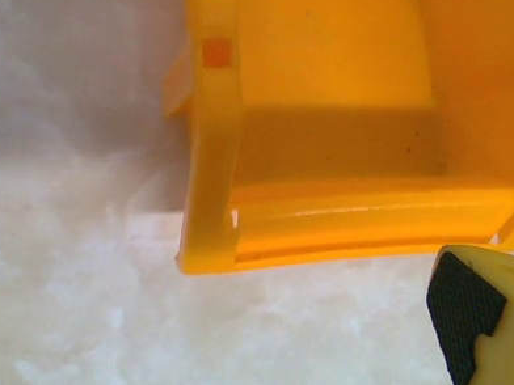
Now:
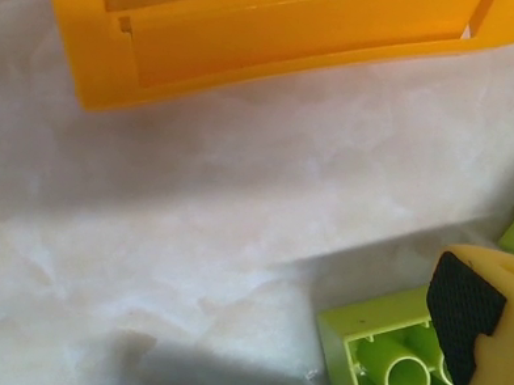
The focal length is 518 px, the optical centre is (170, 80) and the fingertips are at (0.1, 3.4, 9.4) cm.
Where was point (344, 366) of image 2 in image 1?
out of view
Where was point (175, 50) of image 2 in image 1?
[269, 236]
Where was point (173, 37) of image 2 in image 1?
[270, 227]
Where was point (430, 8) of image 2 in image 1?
[469, 219]
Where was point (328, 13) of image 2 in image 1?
[391, 218]
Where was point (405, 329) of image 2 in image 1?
out of view
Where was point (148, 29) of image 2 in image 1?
[254, 220]
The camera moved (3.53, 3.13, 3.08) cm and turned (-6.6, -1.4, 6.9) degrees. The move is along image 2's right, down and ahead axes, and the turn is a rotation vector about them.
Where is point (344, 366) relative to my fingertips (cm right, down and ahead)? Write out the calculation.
In image 1: out of view, so can't triangulate
Depth by eye ≈ 13.9 cm
Right of the camera = (x - centre x) * depth / focal length = (344 - 170) * 13.9 / 518 = 4.7 cm
Down from the camera = (y - centre y) * depth / focal length = (366 - 80) * 13.9 / 518 = 7.7 cm
From the fingertips = (right, down, depth) - fingertips = (4.7, 7.7, 13.9) - (0.1, 3.4, 9.4) = (4.6, 4.3, 4.5) cm
Between the fingers? no
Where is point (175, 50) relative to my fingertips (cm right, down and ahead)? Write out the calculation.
In image 1: (269, 236)
Lens distortion: small
Corrected for the turn = (269, 236) rotated by (6.6, 1.4, -6.9) degrees = (294, 160)
Disparity in x = 294 - 175 = 119 px
Pixels from centre = 294 - 170 = 124 px
Depth = (focal length * move right - pixels from centre * move ahead) / disparity = (518 * 3.53 - 124 * 3.08) / 119 = (1828.54 - 381.92) / 119 = 1446.62 / 119 = 12.2 cm
Right of the camera = (x - centre x) * depth / focal length = (175 - 170) * 12.2 / 518 = 0.1 cm
Down from the camera = (y - centre y) * depth / focal length = (50 - 80) * 12.2 / 518 = -0.7 cm
From the fingertips = (right, down, depth) - fingertips = (0.1, -0.7, 12.2) - (0.1, 3.4, 9.4) = (0.0, -4.1, 2.8) cm
Between the fingers? no
